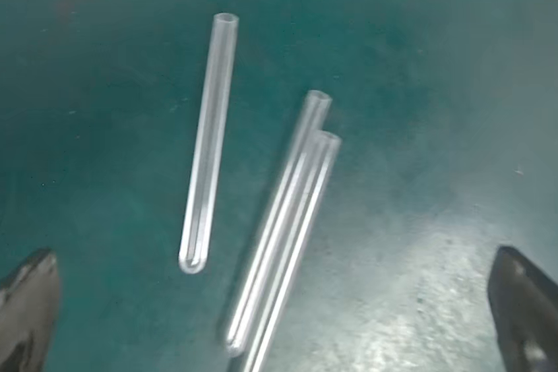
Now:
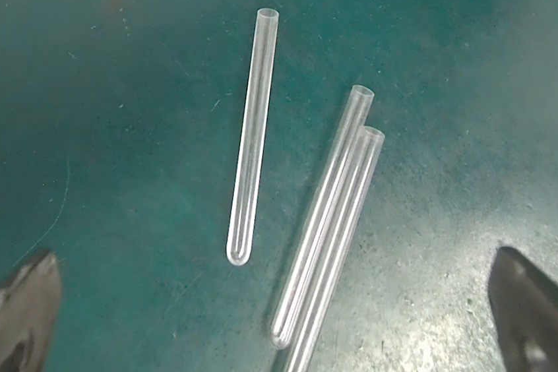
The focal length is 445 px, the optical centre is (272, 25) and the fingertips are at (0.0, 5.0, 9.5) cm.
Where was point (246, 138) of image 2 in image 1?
[203, 144]
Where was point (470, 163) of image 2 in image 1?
[422, 165]
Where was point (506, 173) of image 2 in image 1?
[455, 175]
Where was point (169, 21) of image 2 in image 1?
[124, 25]
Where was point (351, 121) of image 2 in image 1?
[308, 125]
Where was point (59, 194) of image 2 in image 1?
[4, 205]
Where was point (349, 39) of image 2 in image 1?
[307, 44]
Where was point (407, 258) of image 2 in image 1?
[361, 260]
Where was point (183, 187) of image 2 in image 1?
[136, 195]
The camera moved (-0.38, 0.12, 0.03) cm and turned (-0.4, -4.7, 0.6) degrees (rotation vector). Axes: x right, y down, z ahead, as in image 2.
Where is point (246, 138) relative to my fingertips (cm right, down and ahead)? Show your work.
In image 1: (203, 144)
Lens distortion: small
Without the rotation = (203, 144) rotated by (0.4, 4.7, -0.6) degrees = (241, 140)
Disparity in x = 241 - 246 = -5 px, too small to triangulate
Depth ≈ 29.1 cm
Right of the camera ≈ -1.7 cm
Down from the camera ≈ 6.9 cm
From the fingertips = (right, down, depth) - fingertips = (-1.7, 6.9, 29.1) - (0.0, 5.0, 9.5) = (-1.7, 1.9, 19.6) cm
Would the fingertips close on that exact spot? no
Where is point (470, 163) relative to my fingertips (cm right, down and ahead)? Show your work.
In image 1: (422, 165)
Lens distortion: small
Without the rotation = (422, 165) rotated by (0.4, 4.7, -0.6) degrees = (465, 164)
Disparity in x = 465 - 470 = -5 px, too small to triangulate
Depth ≈ 30.2 cm
Right of the camera ≈ 13.5 cm
Down from the camera ≈ 8.8 cm
From the fingertips = (right, down, depth) - fingertips = (13.5, 8.8, 30.2) - (0.0, 5.0, 9.5) = (13.5, 3.8, 20.7) cm
Would the fingertips close on that exact spot? no
